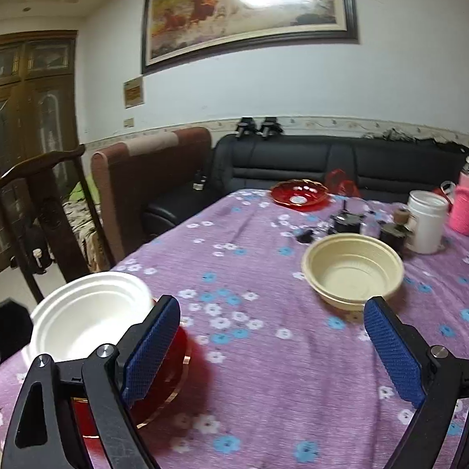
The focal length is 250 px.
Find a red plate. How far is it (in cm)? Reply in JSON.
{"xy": [295, 194], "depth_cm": 75.2}
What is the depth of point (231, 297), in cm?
36.3
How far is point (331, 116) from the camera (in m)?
1.599
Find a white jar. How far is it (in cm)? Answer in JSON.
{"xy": [428, 207], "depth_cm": 40.9}
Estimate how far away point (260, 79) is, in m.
1.639
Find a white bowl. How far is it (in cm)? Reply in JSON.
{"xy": [90, 312], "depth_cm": 21.0}
